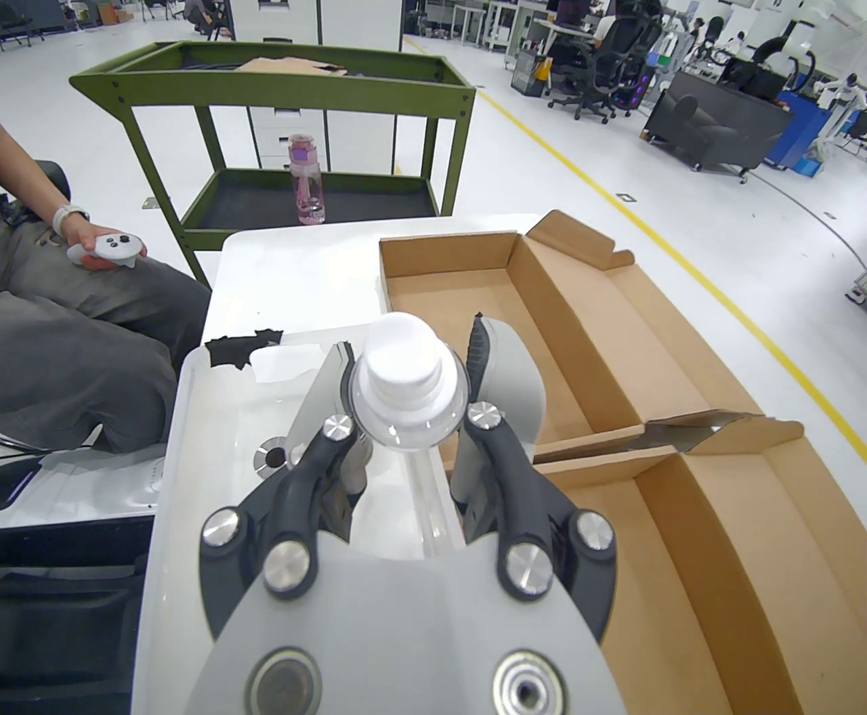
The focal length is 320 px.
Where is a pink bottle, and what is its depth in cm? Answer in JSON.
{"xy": [305, 180], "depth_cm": 81.7}
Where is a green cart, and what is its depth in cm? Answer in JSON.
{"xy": [284, 91], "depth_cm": 55.9}
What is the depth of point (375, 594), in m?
0.054
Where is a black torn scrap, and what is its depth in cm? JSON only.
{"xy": [240, 346], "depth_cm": 29.4}
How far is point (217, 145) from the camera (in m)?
0.918
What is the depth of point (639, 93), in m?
3.666
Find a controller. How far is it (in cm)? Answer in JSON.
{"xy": [112, 248], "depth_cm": 52.2}
